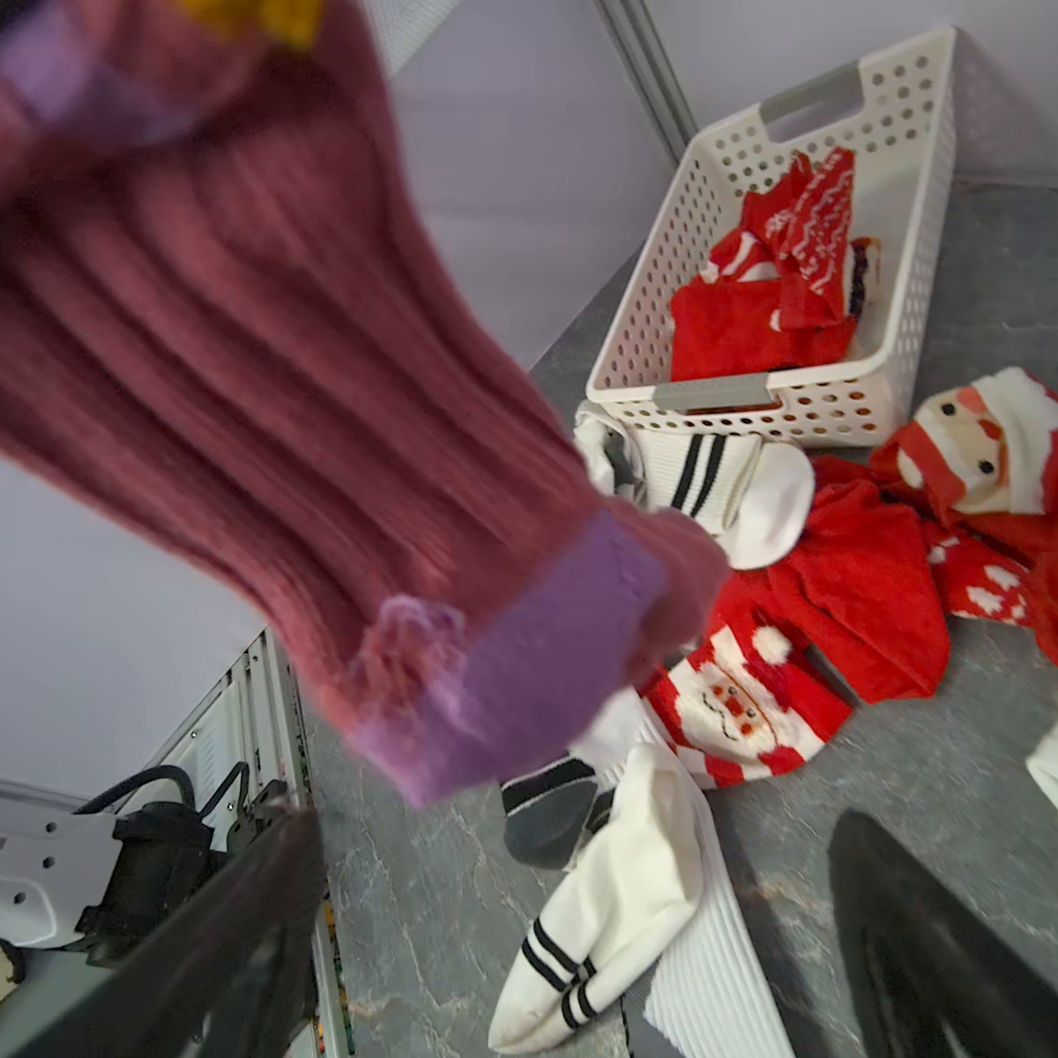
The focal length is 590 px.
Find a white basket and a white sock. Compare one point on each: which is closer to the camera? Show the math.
White basket: at (844, 402), depth ≈ 34.5 cm
White sock: at (621, 905), depth ≈ 29.9 cm
Depths: 29.9 < 34.5
Answer: white sock
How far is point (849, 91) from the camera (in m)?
0.466
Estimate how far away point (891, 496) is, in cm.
34.3
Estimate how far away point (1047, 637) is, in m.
0.254
